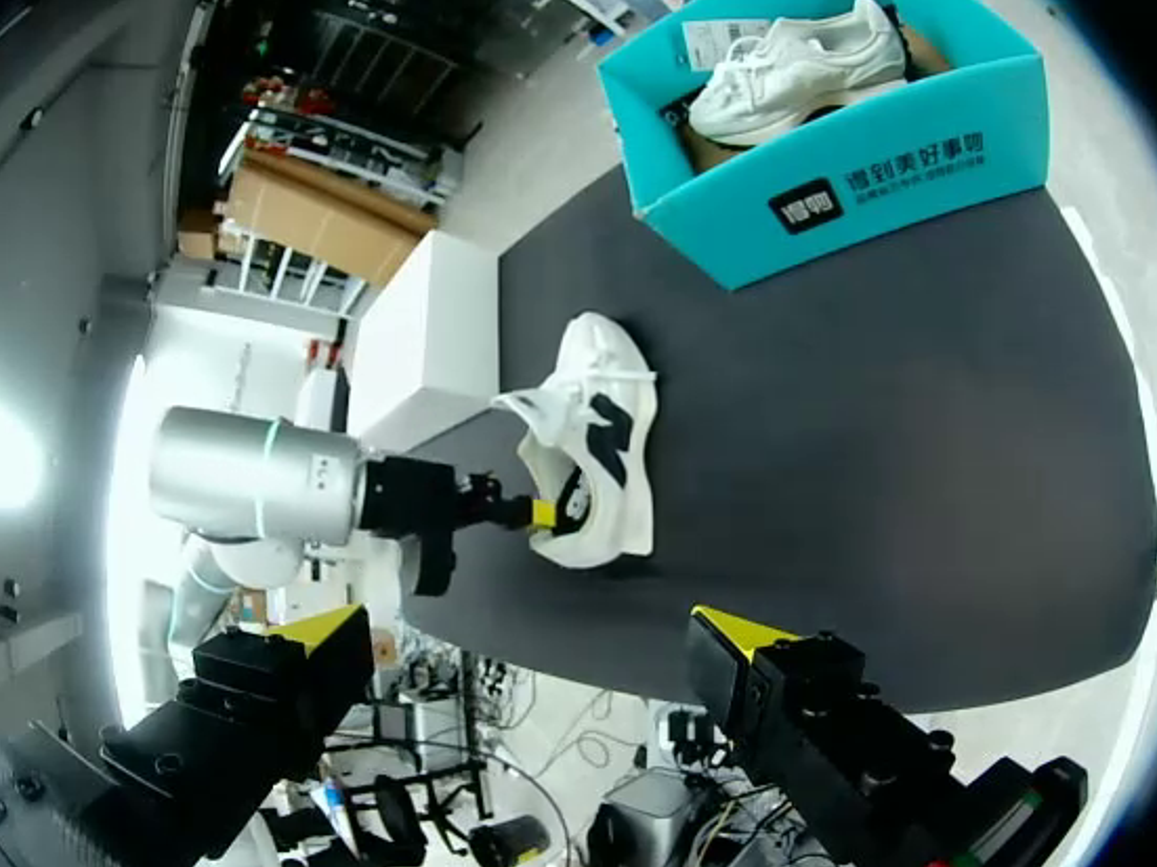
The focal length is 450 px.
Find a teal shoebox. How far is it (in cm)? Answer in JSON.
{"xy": [769, 213], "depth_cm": 28.0}
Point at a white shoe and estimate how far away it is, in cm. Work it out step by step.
Pixel: (593, 412)
Edge pixels: (521, 459), (649, 425)
Span in the image = √((649 - 521)² + (459 - 425)²) = 132 px
Actual span ≈ 14.0 cm
Depth = focal length · actual span / span in the image = 450 · 14.0 / 132 = 47.7 cm
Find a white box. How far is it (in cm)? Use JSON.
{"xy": [429, 345], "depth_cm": 63.7}
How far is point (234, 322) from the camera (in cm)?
412.7
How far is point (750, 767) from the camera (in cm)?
6.7
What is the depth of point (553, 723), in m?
1.540
